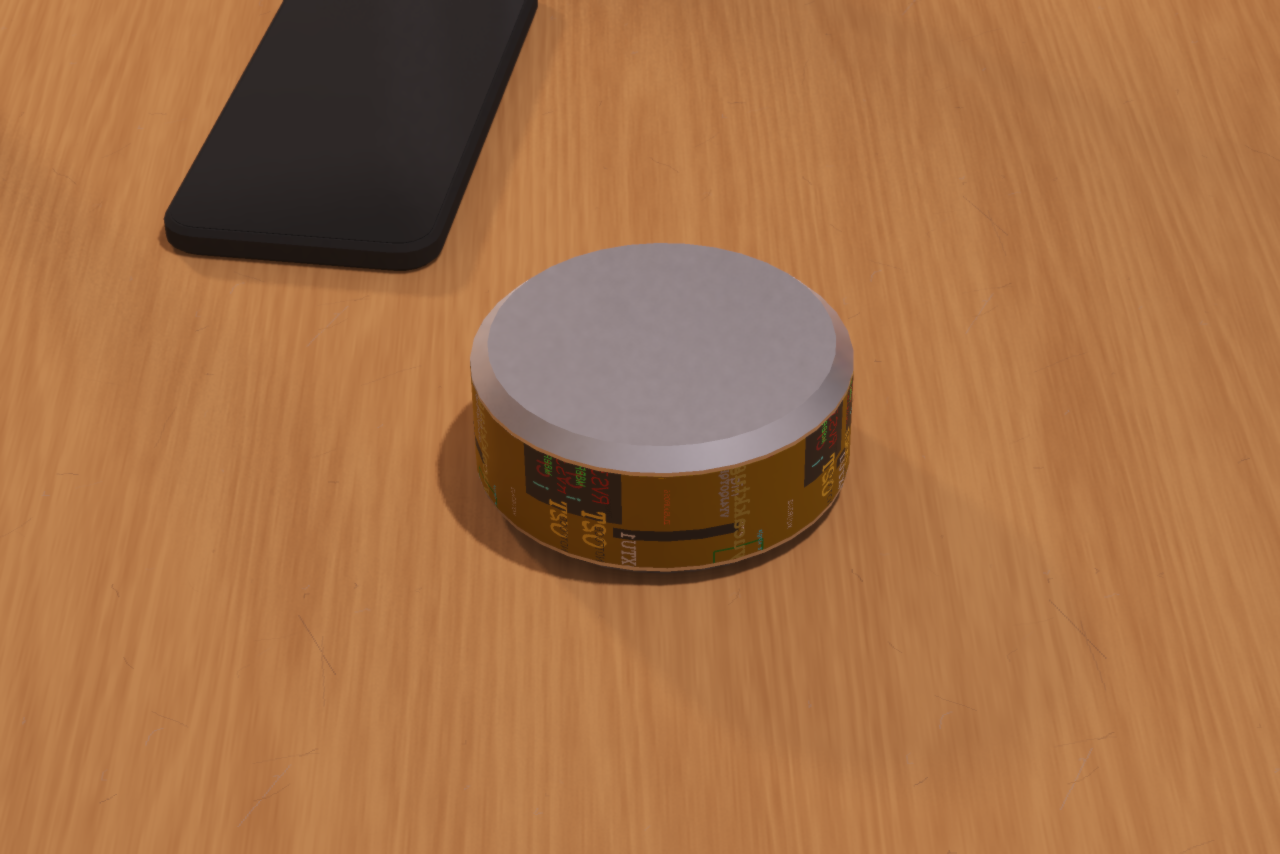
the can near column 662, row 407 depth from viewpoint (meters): 0.560
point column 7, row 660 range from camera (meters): 0.551
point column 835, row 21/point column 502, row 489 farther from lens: point column 835, row 21
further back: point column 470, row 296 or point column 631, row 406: point column 470, row 296
